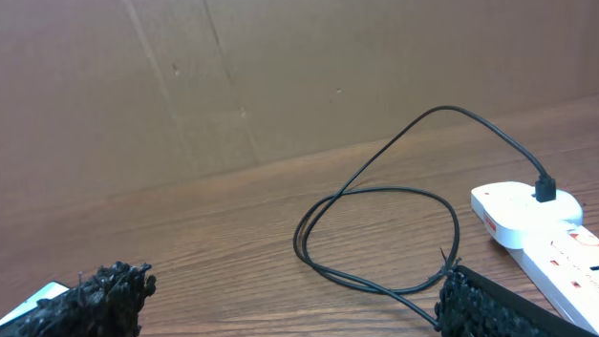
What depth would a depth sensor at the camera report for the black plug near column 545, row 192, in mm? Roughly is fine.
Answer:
267
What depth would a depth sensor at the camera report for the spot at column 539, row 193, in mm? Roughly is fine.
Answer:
270
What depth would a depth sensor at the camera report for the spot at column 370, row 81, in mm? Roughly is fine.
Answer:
578
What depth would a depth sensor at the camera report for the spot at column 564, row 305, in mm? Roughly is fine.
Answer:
231
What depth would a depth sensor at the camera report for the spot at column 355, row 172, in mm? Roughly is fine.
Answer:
524
